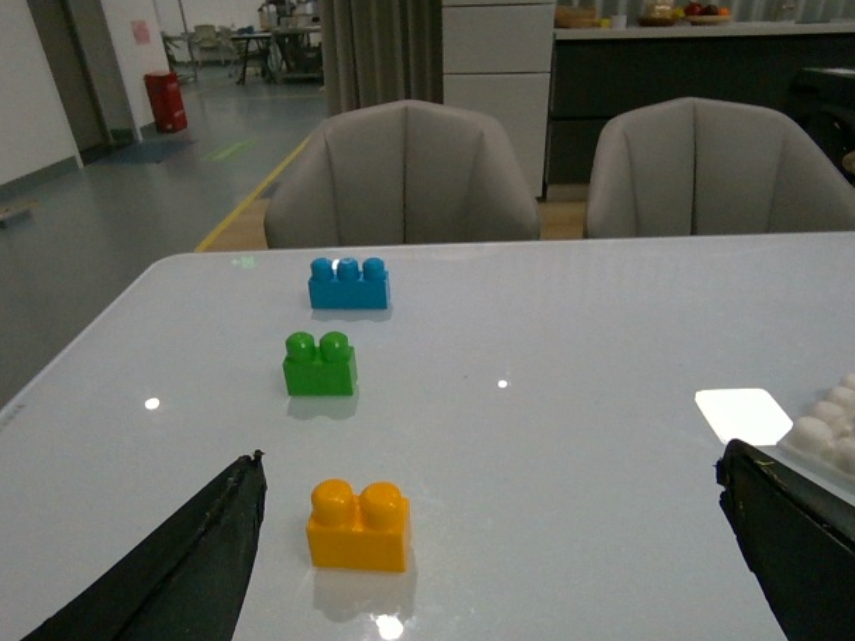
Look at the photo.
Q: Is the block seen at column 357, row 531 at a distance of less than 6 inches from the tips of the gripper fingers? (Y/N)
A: N
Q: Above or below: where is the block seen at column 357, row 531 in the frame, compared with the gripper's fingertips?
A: below
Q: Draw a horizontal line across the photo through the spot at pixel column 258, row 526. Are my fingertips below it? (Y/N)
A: N
